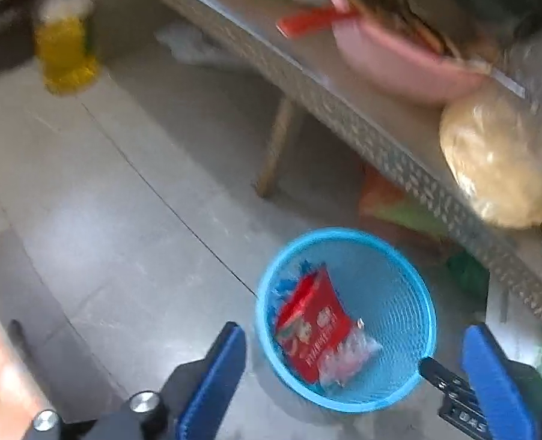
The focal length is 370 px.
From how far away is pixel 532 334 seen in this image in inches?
19.88

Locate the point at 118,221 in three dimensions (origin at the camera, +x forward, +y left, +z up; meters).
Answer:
(0.705, 0.309, 0.001)

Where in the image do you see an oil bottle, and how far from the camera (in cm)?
(65,45), 75.3 cm

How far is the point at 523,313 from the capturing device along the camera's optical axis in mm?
540

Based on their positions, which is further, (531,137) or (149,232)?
(149,232)

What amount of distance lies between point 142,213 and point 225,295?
23.7 cm

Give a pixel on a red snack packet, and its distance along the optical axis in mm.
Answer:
(315, 321), 533 mm

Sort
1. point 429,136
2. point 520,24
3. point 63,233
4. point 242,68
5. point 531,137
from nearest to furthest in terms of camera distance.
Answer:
point 531,137 → point 429,136 → point 520,24 → point 63,233 → point 242,68

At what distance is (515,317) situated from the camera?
54.8 cm

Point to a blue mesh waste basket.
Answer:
(399, 285)

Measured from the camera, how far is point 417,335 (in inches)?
19.07

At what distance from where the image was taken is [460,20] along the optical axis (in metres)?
0.431

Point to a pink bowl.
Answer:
[399,63]

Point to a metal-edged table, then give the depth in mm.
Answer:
(351,117), 449 mm

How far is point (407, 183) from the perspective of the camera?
43.9cm

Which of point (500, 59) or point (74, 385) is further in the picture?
point (74, 385)

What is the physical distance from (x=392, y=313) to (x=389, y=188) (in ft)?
0.823

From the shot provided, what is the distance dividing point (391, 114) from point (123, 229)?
1.750 feet

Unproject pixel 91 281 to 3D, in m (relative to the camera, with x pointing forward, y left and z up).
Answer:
(0.633, 0.342, -0.106)

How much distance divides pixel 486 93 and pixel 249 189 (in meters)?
0.527

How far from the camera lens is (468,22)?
44.0 centimetres

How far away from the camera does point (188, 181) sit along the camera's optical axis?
78.3cm
